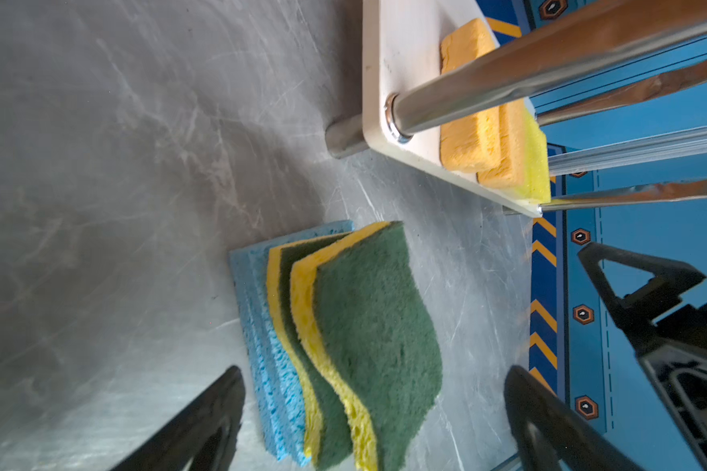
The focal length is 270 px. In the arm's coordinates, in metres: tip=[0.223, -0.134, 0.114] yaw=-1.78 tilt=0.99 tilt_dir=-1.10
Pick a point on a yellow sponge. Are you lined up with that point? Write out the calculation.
Yellow sponge: at (470, 143)
Spot straight below the gripper: (310, 360)
Gap right in the image ~ 0.120 m
Gap up in the image ~ 0.119 m
Image right, in the arm's axes = (cos(yaw), sin(yaw)) = (cos(-1.78), sin(-1.78)) = (-0.208, -0.978)
Image up, in the arm's axes = (-sin(yaw), cos(yaw)) = (0.978, -0.208)
Move = gap right * image right + gap up * image up = 0.120 * (-0.208, -0.978) + 0.119 * (0.978, -0.208) = (0.091, -0.142) m
Goal = tip + move = (0.223, -0.134) + (0.091, -0.142) = (0.314, -0.276) m
Length of the move = sqrt(0.091**2 + (-0.142)**2) = 0.169 m
Lined up (within 0.02 m)? 0.169 >= 0.02, so no
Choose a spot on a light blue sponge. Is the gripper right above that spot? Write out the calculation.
Light blue sponge: at (277, 382)
Spot straight below the gripper: (310, 360)
Gap right in the image ~ 0.011 m, after correcting for the viewing angle (in raw pixels, the point is left of the landing spot)
Gap up in the image ~ -0.024 m
Image right, in the arm's axes = (cos(yaw), sin(yaw)) = (cos(-1.78), sin(-1.78)) = (-0.208, -0.978)
Image up, in the arm's axes = (-sin(yaw), cos(yaw)) = (0.978, -0.208)
Move = gap right * image right + gap up * image up = 0.011 * (-0.208, -0.978) + (-0.024) * (0.978, -0.208) = (-0.026, -0.006) m
Goal = tip + move = (0.223, -0.134) + (-0.026, -0.006) = (0.197, -0.140) m
Length of the move = sqrt((-0.026)**2 + (-0.006)**2) = 0.027 m
Lined up (within 0.02 m)? 0.027 >= 0.02, so no
